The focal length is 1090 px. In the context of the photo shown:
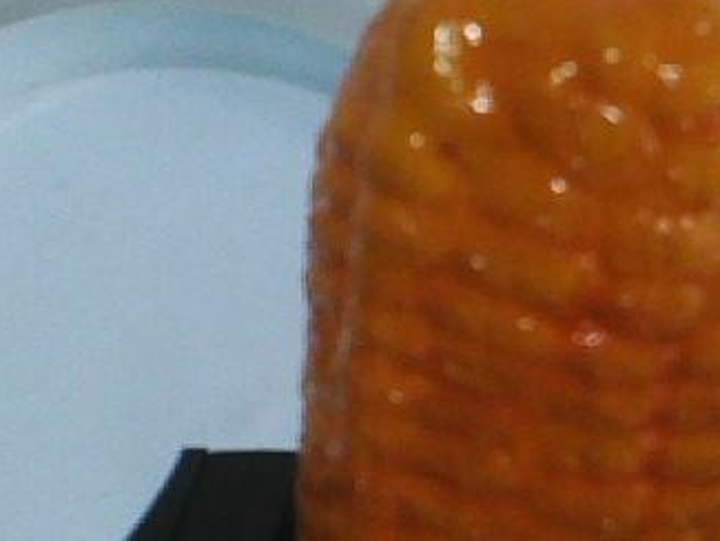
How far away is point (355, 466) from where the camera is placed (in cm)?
8.6

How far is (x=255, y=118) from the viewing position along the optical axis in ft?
0.790

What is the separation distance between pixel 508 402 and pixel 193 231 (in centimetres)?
17.5

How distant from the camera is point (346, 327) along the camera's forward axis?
8.4 cm

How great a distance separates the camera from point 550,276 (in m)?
0.077

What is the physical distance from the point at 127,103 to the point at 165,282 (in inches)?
1.58

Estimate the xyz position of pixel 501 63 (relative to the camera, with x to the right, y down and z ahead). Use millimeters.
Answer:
(10, -15, 76)

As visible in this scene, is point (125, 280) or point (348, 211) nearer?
point (348, 211)

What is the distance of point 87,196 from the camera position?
9.86 inches

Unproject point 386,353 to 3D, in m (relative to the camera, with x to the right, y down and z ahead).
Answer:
(0.002, 0.006, 0.082)

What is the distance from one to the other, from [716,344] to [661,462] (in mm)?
10

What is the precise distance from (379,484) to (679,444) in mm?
23

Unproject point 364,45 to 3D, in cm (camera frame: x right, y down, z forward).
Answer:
(0.0, -1.7, 8.4)

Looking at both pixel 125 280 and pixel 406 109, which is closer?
pixel 406 109

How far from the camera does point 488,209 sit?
0.077 meters

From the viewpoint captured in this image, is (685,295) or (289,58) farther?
(289,58)

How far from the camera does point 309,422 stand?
9.1 centimetres

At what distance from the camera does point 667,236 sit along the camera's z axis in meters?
0.076

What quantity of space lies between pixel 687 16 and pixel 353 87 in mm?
25

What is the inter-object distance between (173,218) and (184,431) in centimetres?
4.8

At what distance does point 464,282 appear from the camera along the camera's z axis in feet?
0.259
